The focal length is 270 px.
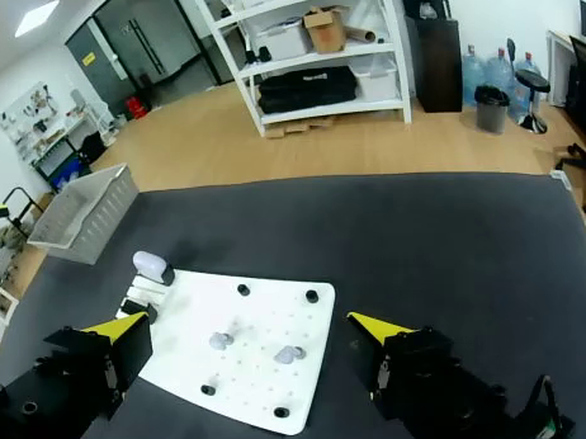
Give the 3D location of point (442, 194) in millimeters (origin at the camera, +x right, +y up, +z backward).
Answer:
(200, 33, -318)

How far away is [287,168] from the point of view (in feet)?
5.654

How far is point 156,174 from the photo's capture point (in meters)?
2.219

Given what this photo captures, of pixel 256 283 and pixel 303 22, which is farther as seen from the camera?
pixel 303 22

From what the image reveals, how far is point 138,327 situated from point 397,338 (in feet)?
0.306

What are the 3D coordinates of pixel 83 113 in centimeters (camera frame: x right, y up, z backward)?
(-333.6, 178.9, -313.3)

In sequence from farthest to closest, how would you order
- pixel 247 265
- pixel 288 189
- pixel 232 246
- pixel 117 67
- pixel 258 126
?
pixel 117 67
pixel 258 126
pixel 288 189
pixel 232 246
pixel 247 265

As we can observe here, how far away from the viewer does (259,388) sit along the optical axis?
220 mm

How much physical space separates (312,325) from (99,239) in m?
0.459

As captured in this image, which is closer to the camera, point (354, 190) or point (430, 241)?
point (430, 241)

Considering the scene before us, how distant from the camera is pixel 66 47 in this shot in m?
2.589

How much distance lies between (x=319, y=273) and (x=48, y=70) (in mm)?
4950

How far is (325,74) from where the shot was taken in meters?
1.798

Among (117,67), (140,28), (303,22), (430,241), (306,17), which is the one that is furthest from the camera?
(117,67)

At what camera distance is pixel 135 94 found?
3.594 meters

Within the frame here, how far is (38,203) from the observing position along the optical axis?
2.521 metres

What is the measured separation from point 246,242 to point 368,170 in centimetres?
129.1

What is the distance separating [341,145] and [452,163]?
73.4 centimetres

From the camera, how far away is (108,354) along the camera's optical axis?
0.059 m

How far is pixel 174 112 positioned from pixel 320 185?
3.740 metres

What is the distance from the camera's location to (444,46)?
129.5 centimetres

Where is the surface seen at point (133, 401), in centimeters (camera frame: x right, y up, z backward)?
(-18.5, -22.5, -22.8)

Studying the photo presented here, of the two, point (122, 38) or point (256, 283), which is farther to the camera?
point (122, 38)
